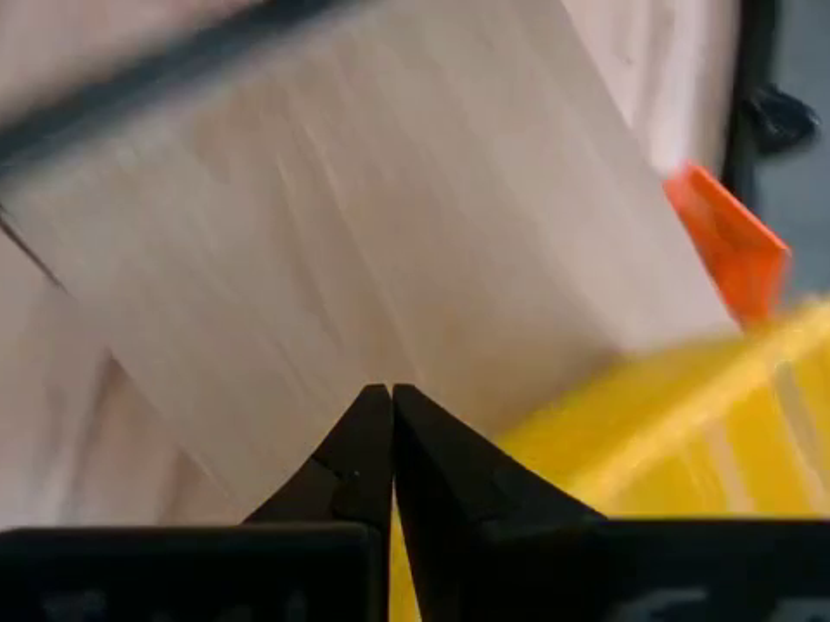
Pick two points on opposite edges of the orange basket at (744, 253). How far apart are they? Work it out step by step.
Actual size: about 11.5 cm
Edge pixels: (698, 167), (773, 305)
Size in pixels = sqrt((773 - 698)^2 + (305 - 167)^2) = 157 px
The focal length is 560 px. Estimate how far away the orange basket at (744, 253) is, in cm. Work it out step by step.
Distance from the camera = focal length * actual size / size in pixels = 560 * 11.5 / 157 = 41.0 cm
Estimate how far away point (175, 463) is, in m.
0.284
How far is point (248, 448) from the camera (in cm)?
15.5
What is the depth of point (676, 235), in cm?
22.4
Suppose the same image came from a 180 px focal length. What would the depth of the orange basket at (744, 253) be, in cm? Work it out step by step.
Distance from the camera = focal length * actual size / size in pixels = 180 * 11.5 / 157 = 13.2 cm
